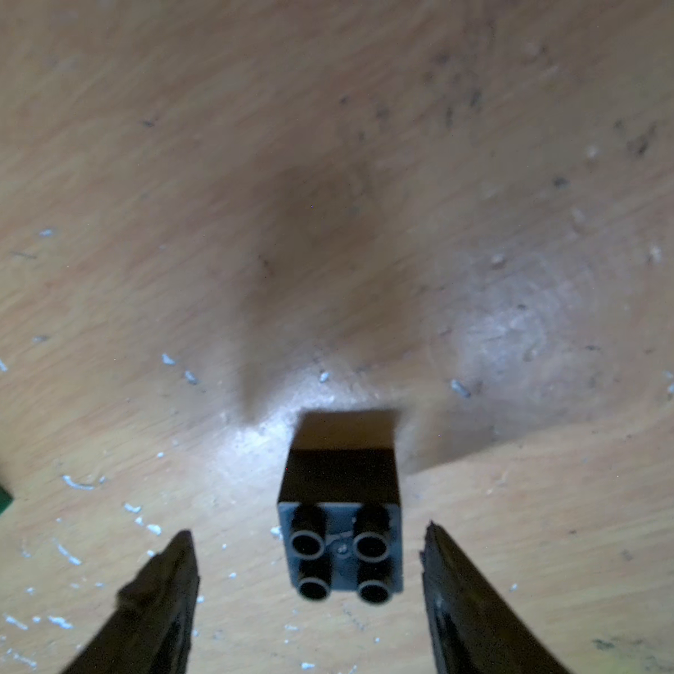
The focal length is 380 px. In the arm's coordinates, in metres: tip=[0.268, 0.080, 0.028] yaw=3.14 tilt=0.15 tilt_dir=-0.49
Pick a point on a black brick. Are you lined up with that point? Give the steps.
Black brick: at (340, 548)
Going straight down, the gripper lands at: (302, 549)
Gap right in the image: about 0.010 m
Gap up in the image: about -0.001 m
Image right, in the arm's axes = (cos(yaw), sin(yaw)) = (cos(3.14), sin(3.14)) = (-1.000, 0.002)
Image up, in the arm's axes = (-sin(yaw), cos(yaw)) = (-0.002, -1.000)
Move = gap right * image right + gap up * image up = 0.010 * (-1.000, 0.002) + (-0.001) * (-0.002, -1.000) = (-0.010, 0.001) m
Target = tip + move = (0.268, 0.080) + (-0.010, 0.001) = (0.258, 0.081) m
Distance to move = sqrt((-0.010)^2 + 0.001^2) = 0.010 m
Lined up (within 0.02 m)? 0.010 < 0.02, so yes
